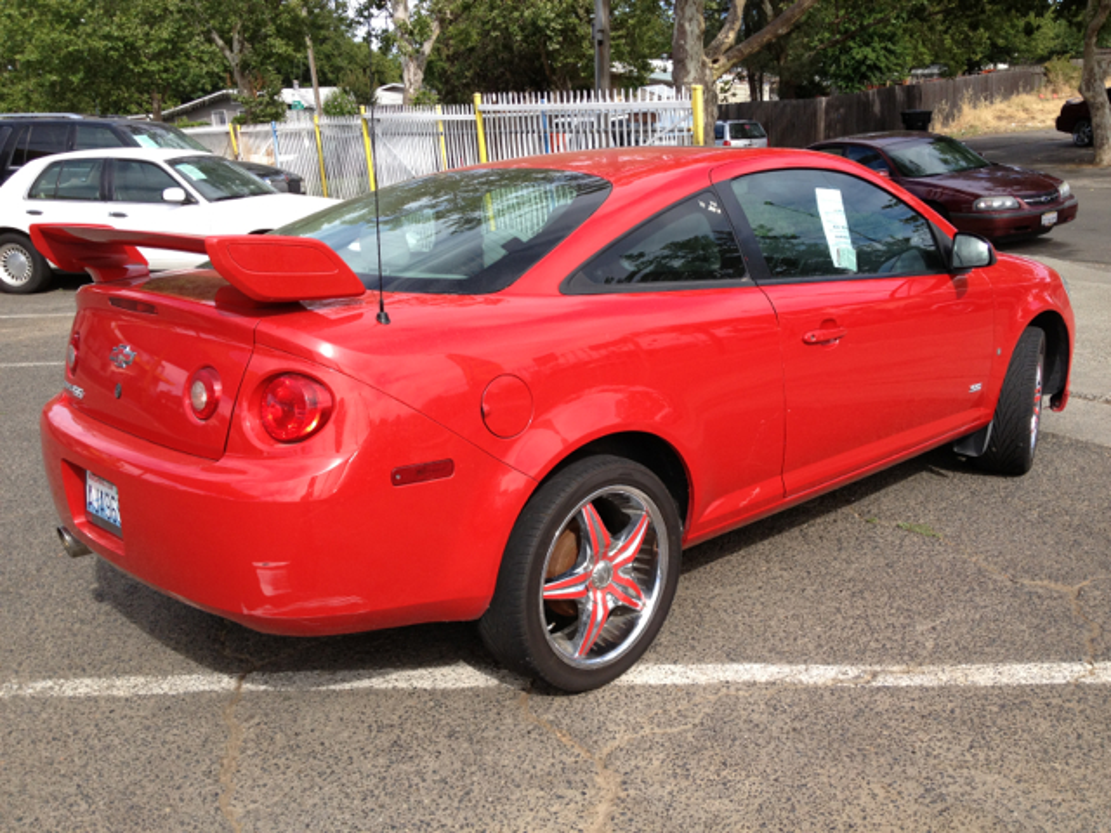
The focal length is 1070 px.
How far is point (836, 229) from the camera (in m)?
4.105
